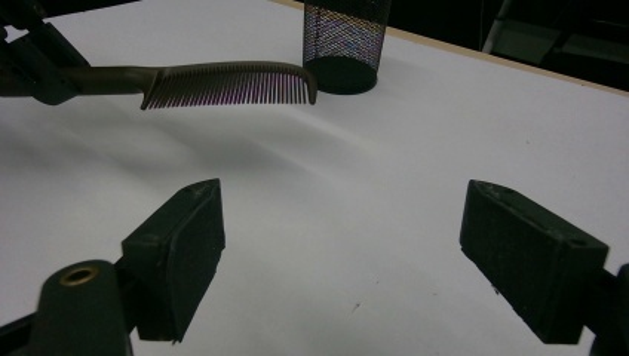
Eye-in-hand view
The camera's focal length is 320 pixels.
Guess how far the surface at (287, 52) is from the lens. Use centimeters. That's 39.6 cm.
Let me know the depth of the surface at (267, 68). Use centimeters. Roughly 21.7 cm.
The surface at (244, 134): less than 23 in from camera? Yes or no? yes
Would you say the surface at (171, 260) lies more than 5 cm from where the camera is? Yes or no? yes
